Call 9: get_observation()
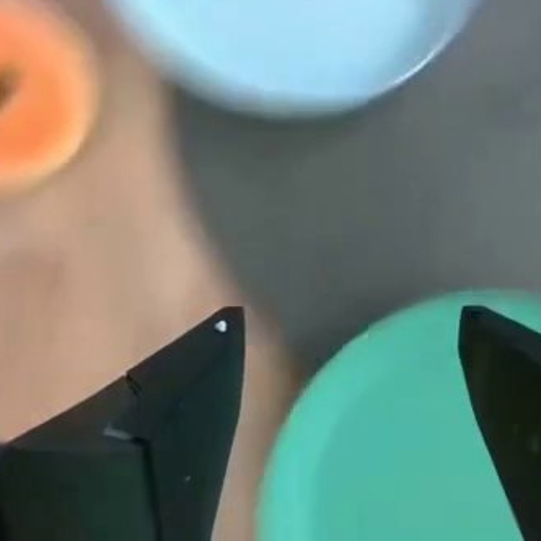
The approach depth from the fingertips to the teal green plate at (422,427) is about 115 millimeters.
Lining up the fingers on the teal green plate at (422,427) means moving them 42 millimeters right and 118 millimeters down.
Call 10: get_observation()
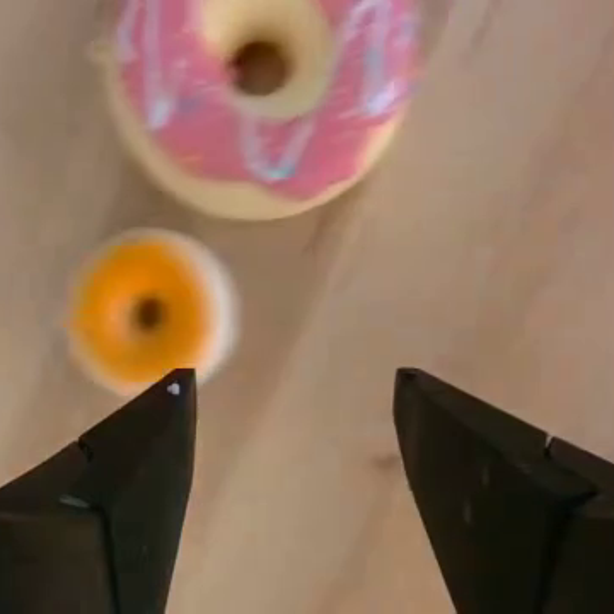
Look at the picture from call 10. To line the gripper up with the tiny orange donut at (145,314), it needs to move 41 millimeters left.
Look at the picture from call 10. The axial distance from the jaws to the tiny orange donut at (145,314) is 50 millimeters.
